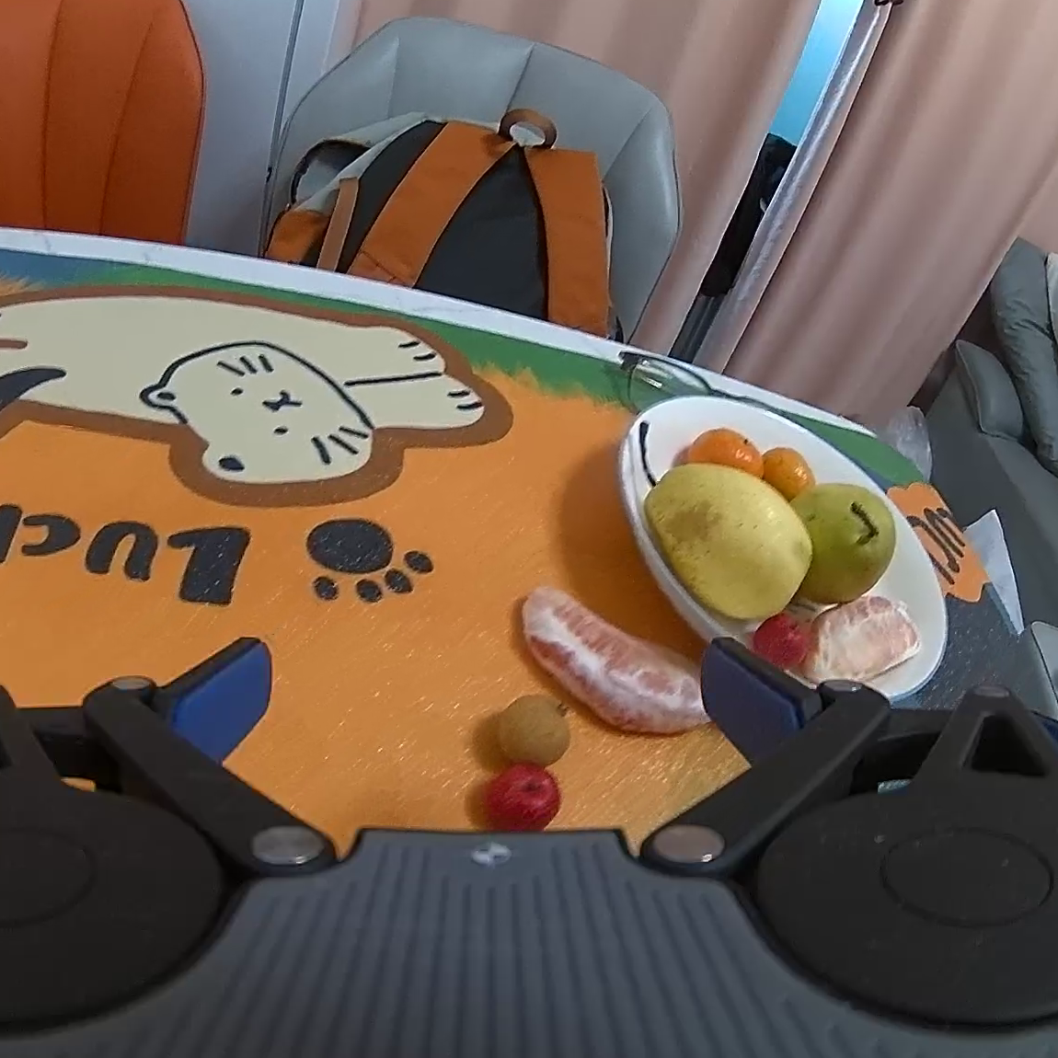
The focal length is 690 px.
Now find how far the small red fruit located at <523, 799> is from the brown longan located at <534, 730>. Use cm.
Roughly 2.5 centimetres.
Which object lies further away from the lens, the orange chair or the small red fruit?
The orange chair is the farther one.
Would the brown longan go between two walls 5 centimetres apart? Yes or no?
yes
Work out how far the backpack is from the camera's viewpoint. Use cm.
The camera is 65.7 centimetres from the backpack.
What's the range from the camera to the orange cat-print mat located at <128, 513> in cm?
26.4 centimetres or so.
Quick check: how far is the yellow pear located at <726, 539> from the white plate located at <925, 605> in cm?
I get 15.2 centimetres.
